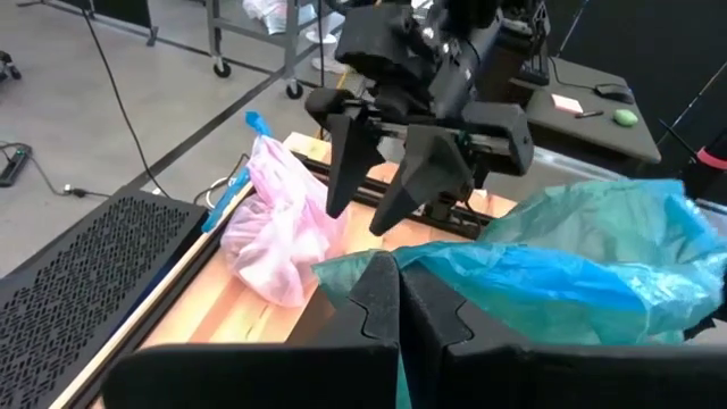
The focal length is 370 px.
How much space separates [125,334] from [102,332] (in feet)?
0.849

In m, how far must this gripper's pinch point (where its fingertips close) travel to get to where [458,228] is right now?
0.695

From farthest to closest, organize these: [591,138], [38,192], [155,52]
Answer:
[155,52], [38,192], [591,138]

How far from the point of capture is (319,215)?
2.085 ft

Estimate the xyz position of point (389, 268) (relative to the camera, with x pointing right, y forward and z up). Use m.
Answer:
(0.006, 0.092, -0.015)

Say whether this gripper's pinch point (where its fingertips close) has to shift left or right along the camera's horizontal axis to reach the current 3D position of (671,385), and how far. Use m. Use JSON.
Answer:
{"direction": "right", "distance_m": 0.020}

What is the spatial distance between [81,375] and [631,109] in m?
1.404

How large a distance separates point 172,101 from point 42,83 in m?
0.826

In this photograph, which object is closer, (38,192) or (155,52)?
(38,192)

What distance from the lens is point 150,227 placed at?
2.964 feet

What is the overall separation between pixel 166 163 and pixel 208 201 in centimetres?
42.7

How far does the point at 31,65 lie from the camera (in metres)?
2.540

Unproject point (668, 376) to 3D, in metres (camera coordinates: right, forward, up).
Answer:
(0.030, 0.036, -0.017)

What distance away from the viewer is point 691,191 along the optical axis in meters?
0.587

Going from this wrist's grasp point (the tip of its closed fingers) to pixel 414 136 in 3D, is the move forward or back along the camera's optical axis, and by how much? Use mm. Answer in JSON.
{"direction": "forward", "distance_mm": 137}

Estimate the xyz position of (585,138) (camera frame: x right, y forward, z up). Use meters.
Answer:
(0.552, 0.920, 0.176)

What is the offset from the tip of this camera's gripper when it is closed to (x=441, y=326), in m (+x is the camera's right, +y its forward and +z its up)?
(0.003, -0.045, -0.002)

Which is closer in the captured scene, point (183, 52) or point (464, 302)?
point (464, 302)

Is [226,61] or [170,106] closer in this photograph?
[170,106]

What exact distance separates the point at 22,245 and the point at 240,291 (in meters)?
1.496

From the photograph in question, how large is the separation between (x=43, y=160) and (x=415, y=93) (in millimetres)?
2373

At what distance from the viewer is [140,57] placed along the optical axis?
9.506 ft

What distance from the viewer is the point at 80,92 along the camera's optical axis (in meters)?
2.403

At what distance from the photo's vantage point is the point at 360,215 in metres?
0.781

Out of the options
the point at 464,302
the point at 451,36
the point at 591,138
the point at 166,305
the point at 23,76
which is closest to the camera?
the point at 464,302

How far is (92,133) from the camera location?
2121mm

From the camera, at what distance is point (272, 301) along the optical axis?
0.579 metres
